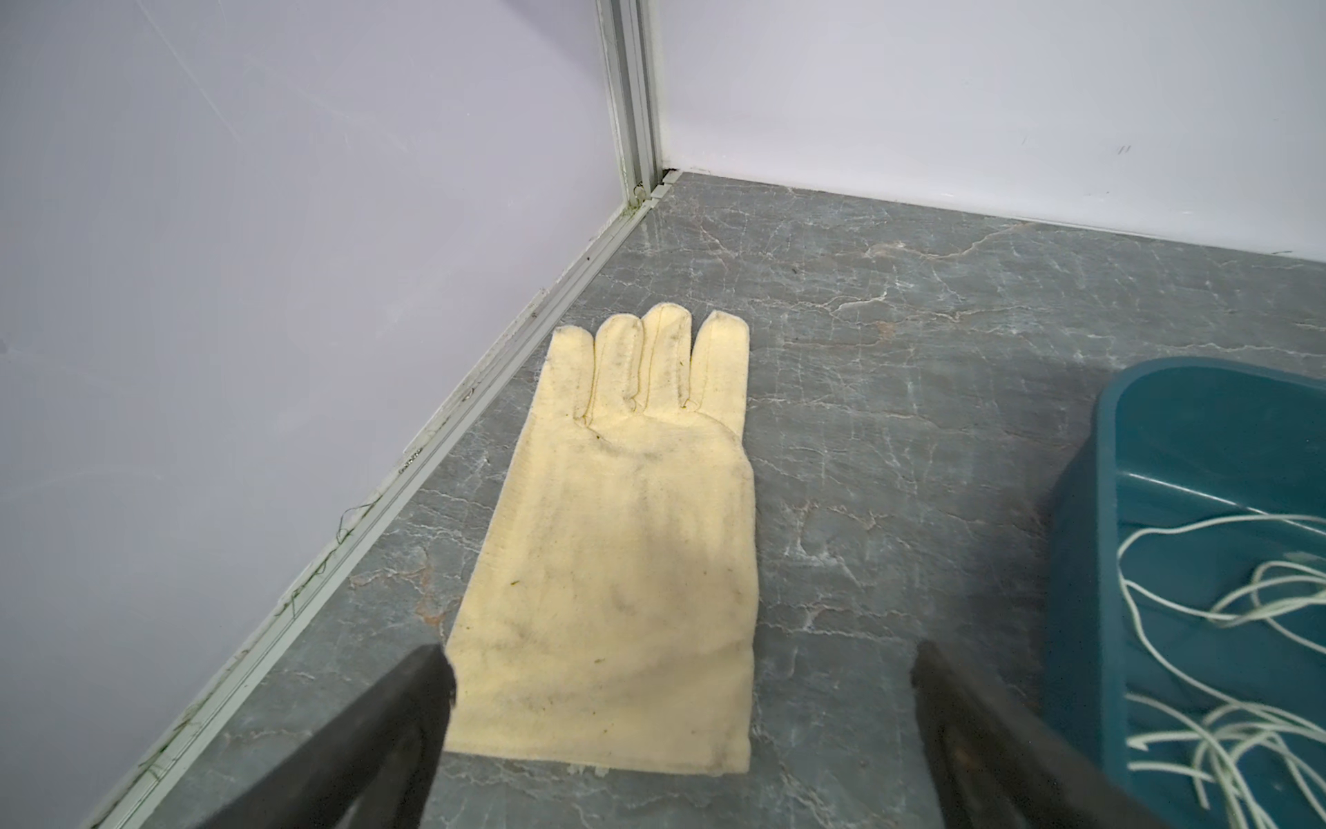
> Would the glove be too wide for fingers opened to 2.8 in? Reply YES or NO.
YES.
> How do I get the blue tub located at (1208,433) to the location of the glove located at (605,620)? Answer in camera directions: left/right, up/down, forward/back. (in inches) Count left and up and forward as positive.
[+10.3, -3.1, +0.3]
